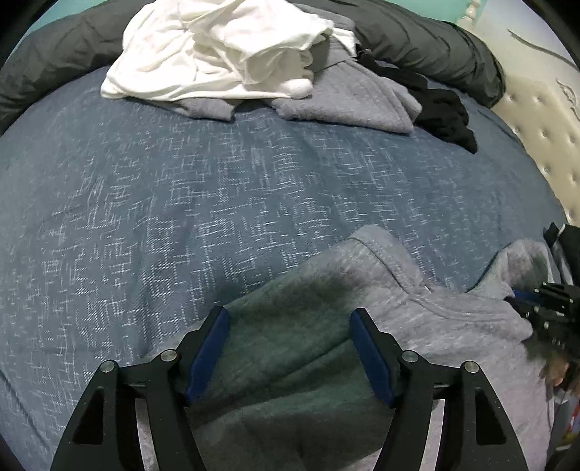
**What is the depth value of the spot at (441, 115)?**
about 28.0 cm

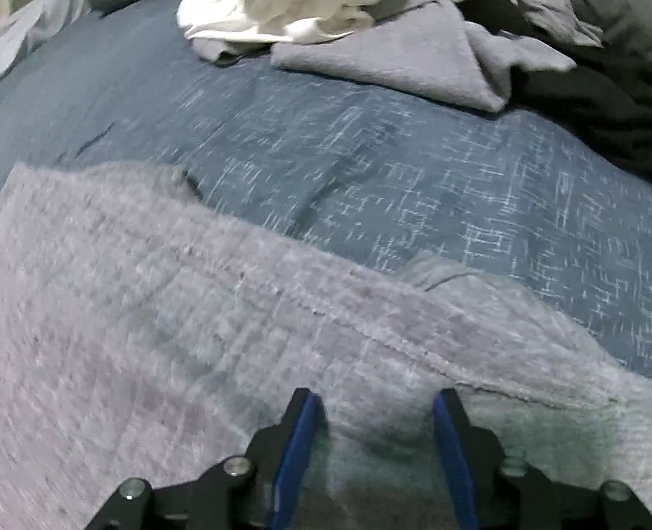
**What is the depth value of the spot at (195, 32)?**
about 29.7 cm

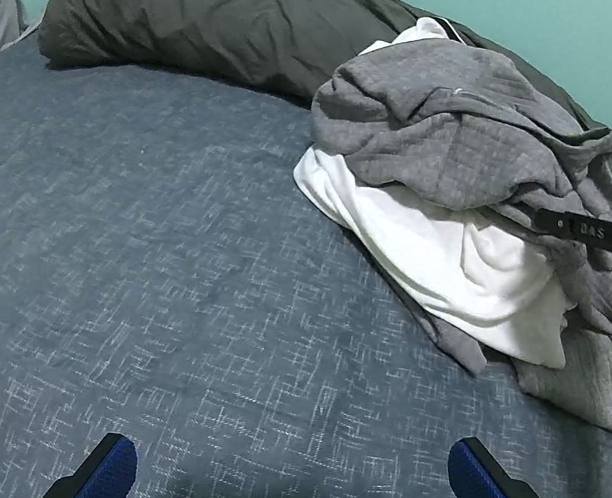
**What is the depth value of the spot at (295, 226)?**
about 33.7 cm

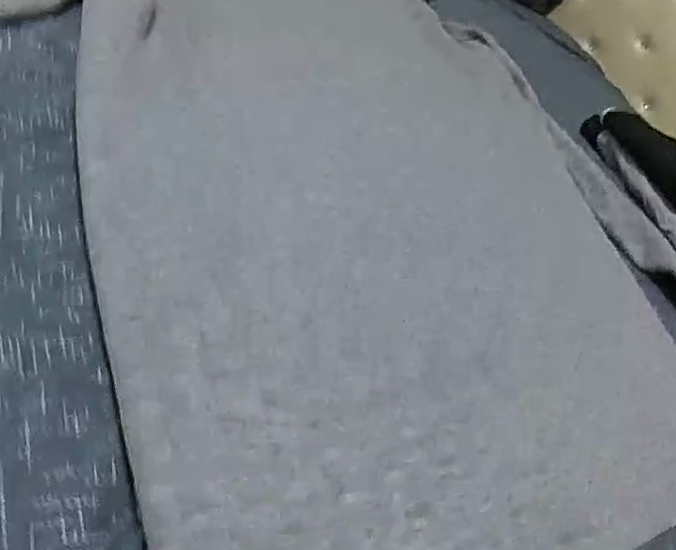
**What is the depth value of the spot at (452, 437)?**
about 23.5 cm

